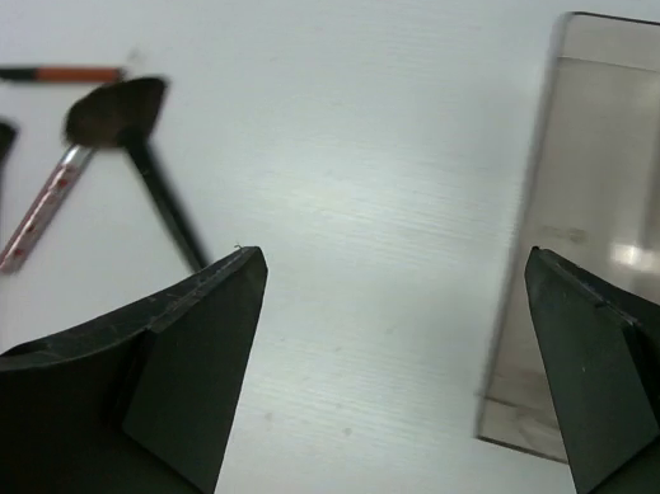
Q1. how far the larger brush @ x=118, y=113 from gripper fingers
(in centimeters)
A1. ~28.8 centimeters

